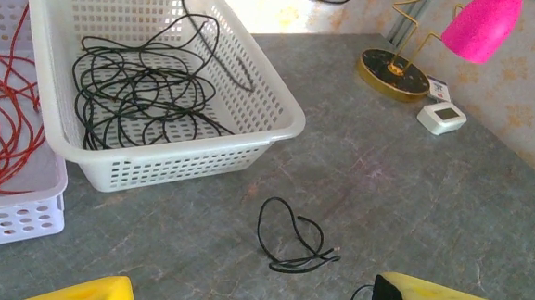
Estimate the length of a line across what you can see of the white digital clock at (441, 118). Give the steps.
Actual size: about 6.2 cm
Edge pixels: (429, 106), (454, 130)
Size in the image = sqrt((454 - 429)^2 + (130 - 106)^2) = 35 px
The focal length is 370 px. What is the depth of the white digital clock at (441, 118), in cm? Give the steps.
Depth = focal length * actual size / size in the image = 370 * 6.2 / 35 = 65.5 cm
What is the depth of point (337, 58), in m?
0.757
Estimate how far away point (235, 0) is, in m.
0.665
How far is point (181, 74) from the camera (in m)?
0.562
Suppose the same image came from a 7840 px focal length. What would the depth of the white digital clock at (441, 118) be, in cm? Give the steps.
Depth = focal length * actual size / size in the image = 7840 * 6.2 / 35 = 1388.8 cm
